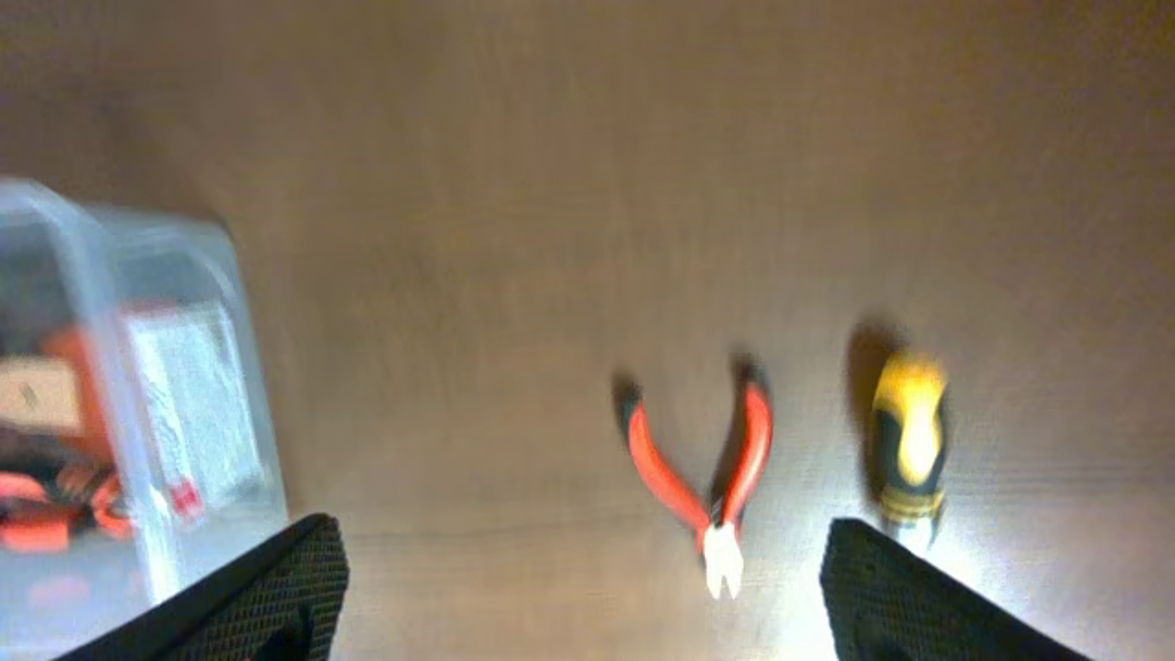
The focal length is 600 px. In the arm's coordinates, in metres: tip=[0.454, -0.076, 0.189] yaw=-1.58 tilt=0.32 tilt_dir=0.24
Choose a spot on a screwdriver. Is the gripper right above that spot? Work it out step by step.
Screwdriver: pixel (909, 441)
Going straight down, the gripper lands at: (616, 352)
Error right in the picture ≈ 0.127 m
Error up in the picture ≈ -0.032 m
Picture right, in the arm's axes = (cos(yaw), sin(yaw)) = (cos(-1.58), sin(-1.58)) = (-0.009, -1.000)
Picture up, in the arm's axes = (-sin(yaw), cos(yaw)) = (1.000, -0.009)
Move = error right * picture right + error up * picture up = 0.127 * (-0.009, -1.000) + (-0.032) * (1.000, -0.009) = (-0.033, -0.127) m
New position = tip + move = (0.454, -0.076) + (-0.033, -0.127) = (0.421, -0.203) m
Length of the move = sqrt((-0.033)^2 + (-0.127)^2) = 0.131 m
Lined up (within 0.02 m)? 0.131 >= 0.02, so no
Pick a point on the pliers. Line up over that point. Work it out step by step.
Pliers: pixel (749, 454)
Going straight down, the gripper lands at: (616, 352)
Error right in the picture ≈ 0.063 m
Error up in the picture ≈ -0.045 m
Picture right, in the arm's axes = (cos(yaw), sin(yaw)) = (cos(-1.58), sin(-1.58)) = (-0.009, -1.000)
Picture up, in the arm's axes = (-sin(yaw), cos(yaw)) = (1.000, -0.009)
Move = error right * picture right + error up * picture up = 0.063 * (-0.009, -1.000) + (-0.045) * (1.000, -0.009) = (-0.046, -0.063) m
New position = tip + move = (0.454, -0.076) + (-0.046, -0.063) = (0.408, -0.139) m
Length of the move = sqrt((-0.046)^2 + (-0.063)^2) = 0.078 m
Lined up before moving (within 0.02 m)? 0.078 >= 0.02, so no
